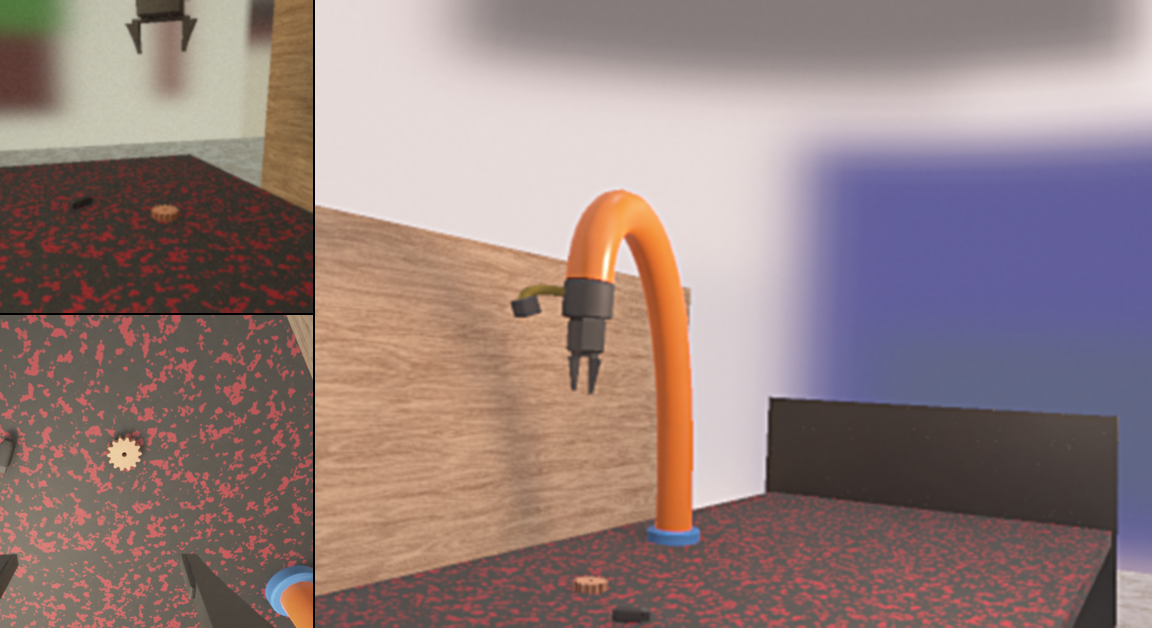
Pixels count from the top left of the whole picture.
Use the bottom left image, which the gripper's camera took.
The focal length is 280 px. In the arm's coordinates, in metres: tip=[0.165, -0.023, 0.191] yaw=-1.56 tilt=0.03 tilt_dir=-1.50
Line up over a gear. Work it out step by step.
Gear: at (122, 448)
Spot straight below the gripper: (109, 427)
Error right in the picture ≈ 0.015 m
Error up in the picture ≈ -0.024 m
Picture right, in the arm's axes = (cos(yaw), sin(yaw)) = (cos(-1.56), sin(-1.56)) = (0.011, -1.000)
Picture up, in the arm's axes = (-sin(yaw), cos(yaw)) = (1.000, 0.011)
Move = error right × picture right + error up × picture up = 0.015 × (0.011, -1.000) + (-0.024) × (1.000, 0.011) = (-0.024, -0.015) m
Goal = tip + move = (0.165, -0.023) + (-0.024, -0.015) = (0.141, -0.038) m
Distance to move = √((-0.024)² + (-0.015)²) = 0.028 m
Lined up to begin with (within 0.02 m)? 0.028 ≥ 0.02, so no
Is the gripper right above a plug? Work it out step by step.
Plug: at (5, 455)
Spot straight below the gripper: (109, 427)
Error right in the picture ≈ -0.129 m
Error up in the picture ≈ -0.031 m
Picture right, in the arm's axes = (cos(yaw), sin(yaw)) = (cos(-1.56), sin(-1.56)) = (0.011, -1.000)
Picture up, in the arm's axes = (-sin(yaw), cos(yaw)) = (1.000, 0.011)
Move = error right × picture right + error up × picture up = -0.129 × (0.011, -1.000) + (-0.031) × (1.000, 0.011) = (-0.032, 0.129) m
Goal = tip + move = (0.165, -0.023) + (-0.032, 0.129) = (0.133, 0.106) m
Distance to move = √((-0.032)² + 0.129²) = 0.133 m
Lined up (within 0.02 m)? 0.133 ≥ 0.02, so no
